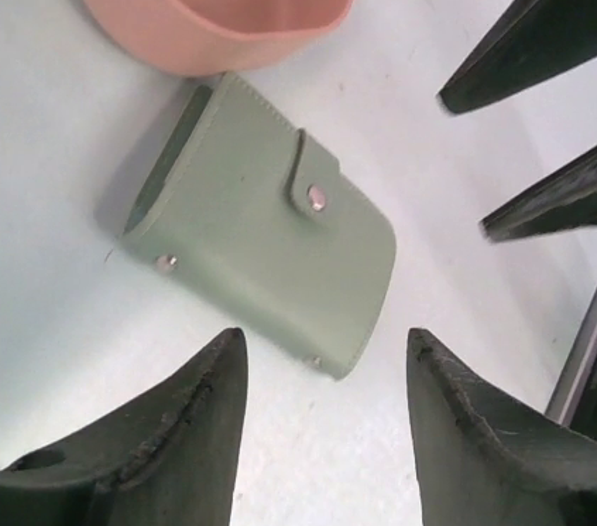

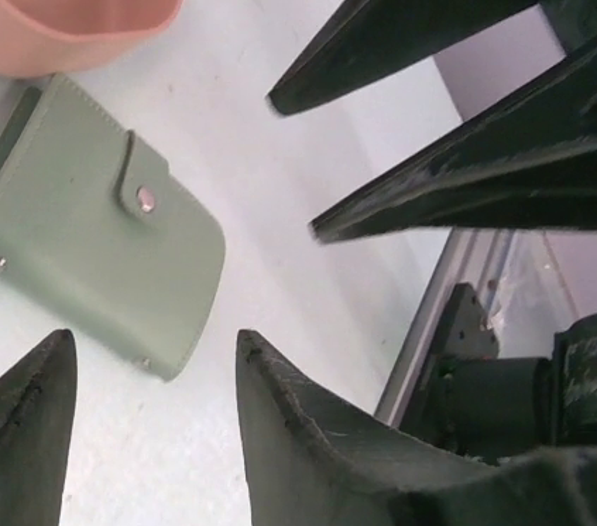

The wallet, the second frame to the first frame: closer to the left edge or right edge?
right edge
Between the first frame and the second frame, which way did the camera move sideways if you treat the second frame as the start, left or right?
left
